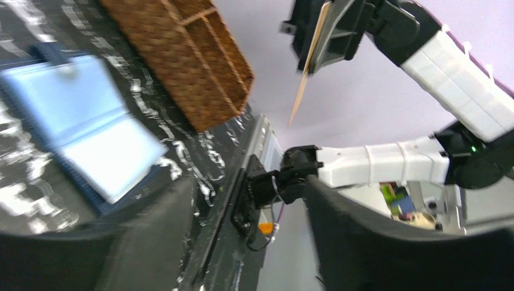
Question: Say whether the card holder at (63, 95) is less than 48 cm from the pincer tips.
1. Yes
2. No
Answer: 1

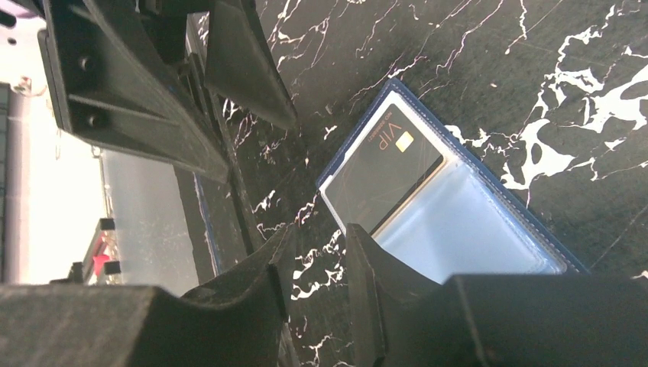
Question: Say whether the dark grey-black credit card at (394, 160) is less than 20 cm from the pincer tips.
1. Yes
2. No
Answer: 1

